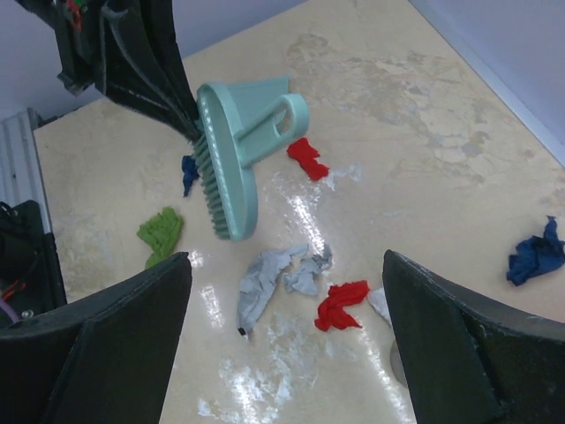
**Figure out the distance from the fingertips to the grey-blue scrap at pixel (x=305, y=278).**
Around 30.3 centimetres.

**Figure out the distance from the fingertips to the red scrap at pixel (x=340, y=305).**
Around 30.9 centimetres.

